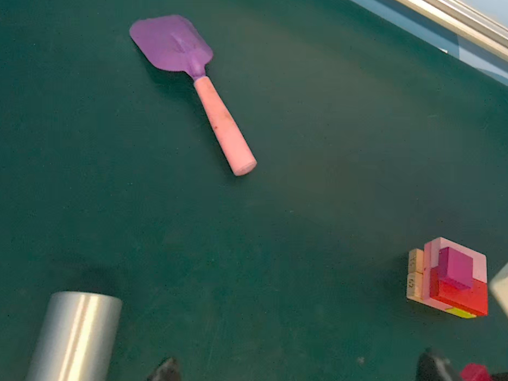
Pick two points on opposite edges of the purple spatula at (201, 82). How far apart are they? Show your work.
True size ≈ 16.4 cm
Edges: (152, 18), (245, 141)
Size in the image = √((245 - 152)² + (141 - 18)²) = 154 px
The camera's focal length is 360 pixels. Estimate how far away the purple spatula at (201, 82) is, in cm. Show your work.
Depth = focal length × true size / size in the image = 360 × 16.4 / 154 = 38.3 cm
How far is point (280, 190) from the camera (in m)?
0.382
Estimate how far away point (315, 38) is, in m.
0.493
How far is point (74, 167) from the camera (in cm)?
31.8
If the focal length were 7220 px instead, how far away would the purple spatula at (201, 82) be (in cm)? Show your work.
Depth = focal length × true size / size in the image = 7220 × 16.4 / 154 = 768.9 cm
